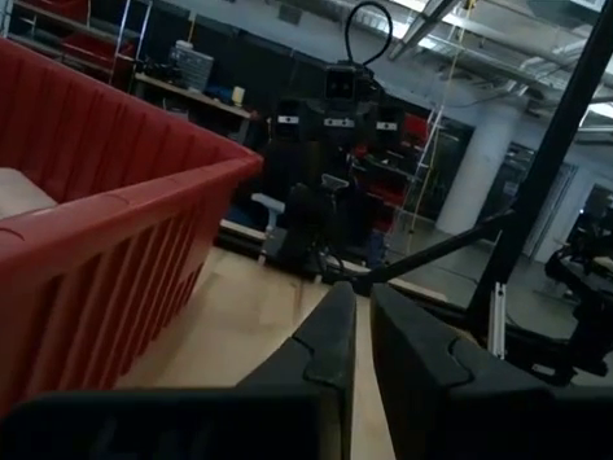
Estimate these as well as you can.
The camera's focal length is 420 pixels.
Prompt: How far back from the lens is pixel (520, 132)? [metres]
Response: Around 5.930 m

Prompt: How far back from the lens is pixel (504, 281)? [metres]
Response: Around 0.740 m

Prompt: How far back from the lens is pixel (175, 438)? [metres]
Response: Around 0.037 m

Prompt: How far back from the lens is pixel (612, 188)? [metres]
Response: Around 5.562 m

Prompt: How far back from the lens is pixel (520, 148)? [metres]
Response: Around 5.955 m

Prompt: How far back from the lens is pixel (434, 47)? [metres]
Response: Around 5.619 m

